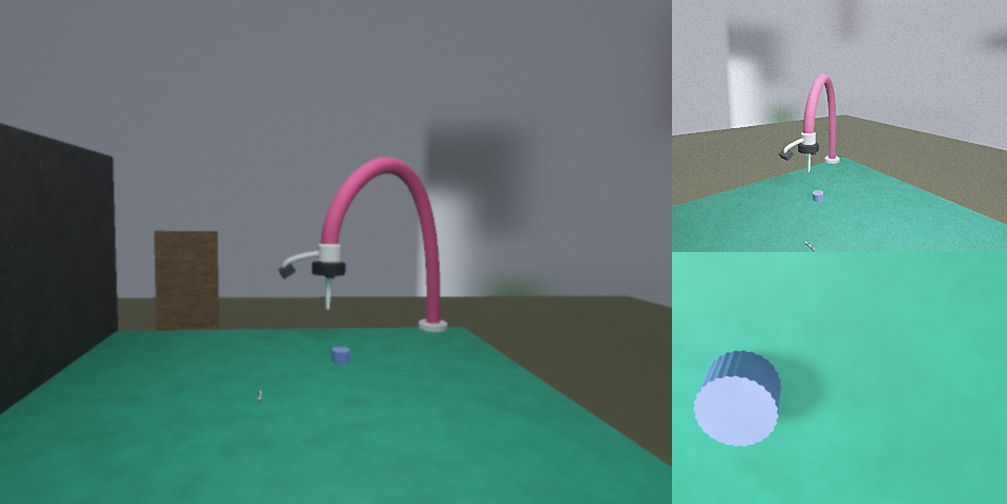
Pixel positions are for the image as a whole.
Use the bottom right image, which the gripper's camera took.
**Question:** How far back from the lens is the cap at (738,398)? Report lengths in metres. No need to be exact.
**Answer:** about 0.21 m

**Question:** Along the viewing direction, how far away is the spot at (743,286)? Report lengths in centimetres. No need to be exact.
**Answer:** about 21 cm

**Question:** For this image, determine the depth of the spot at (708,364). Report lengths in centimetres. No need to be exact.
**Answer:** about 23 cm

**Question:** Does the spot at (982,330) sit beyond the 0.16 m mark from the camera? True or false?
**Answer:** true

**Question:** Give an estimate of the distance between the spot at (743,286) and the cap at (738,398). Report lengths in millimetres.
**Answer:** about 58 mm

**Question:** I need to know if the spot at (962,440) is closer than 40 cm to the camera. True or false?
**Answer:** true

